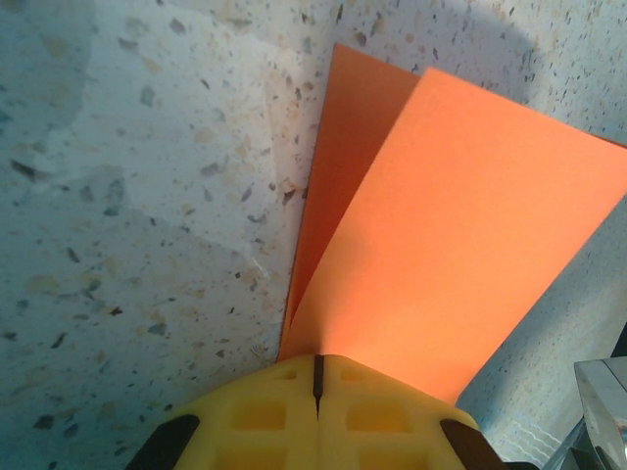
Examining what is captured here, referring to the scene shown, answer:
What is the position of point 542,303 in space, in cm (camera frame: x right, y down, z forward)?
(13.0, 3.9, 21.4)

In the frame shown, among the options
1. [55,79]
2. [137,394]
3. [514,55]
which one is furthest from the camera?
[514,55]

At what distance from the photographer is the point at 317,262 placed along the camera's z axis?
82 millimetres

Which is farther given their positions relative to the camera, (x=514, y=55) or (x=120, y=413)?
(x=514, y=55)

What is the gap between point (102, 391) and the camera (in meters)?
0.060

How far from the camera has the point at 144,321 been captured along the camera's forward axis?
61 millimetres

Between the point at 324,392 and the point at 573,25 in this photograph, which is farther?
the point at 573,25

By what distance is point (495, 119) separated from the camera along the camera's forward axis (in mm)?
85

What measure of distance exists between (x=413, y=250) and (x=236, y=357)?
4.8cm

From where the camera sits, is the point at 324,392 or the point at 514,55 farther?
the point at 514,55

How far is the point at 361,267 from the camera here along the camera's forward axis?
88 mm

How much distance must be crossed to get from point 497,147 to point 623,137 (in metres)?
0.182

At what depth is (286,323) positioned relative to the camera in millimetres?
83

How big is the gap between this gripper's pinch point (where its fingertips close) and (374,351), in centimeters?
1.9

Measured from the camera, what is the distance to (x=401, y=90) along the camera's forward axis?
7.9 cm

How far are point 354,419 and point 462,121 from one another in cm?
6.4

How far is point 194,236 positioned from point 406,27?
5.9 cm

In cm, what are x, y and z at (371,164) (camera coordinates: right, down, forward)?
(1.2, -1.5, 7.9)

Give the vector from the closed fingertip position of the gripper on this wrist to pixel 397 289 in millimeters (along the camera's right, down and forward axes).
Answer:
(20, -20, 3)

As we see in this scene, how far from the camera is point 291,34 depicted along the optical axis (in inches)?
2.41

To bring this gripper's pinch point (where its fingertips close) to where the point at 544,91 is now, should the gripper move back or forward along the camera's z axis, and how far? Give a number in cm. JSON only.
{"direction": "forward", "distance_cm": 3.4}

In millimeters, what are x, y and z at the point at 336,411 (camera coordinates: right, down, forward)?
(4, 30, 65)

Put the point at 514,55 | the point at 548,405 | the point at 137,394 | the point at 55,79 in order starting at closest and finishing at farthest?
the point at 55,79
the point at 137,394
the point at 514,55
the point at 548,405

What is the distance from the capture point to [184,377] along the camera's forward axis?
2.76 inches

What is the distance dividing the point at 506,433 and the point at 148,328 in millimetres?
289

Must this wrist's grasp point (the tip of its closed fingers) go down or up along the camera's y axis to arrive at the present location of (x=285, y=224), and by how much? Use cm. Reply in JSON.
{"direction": "up", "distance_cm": 3.6}

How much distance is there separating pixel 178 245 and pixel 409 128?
0.050 meters
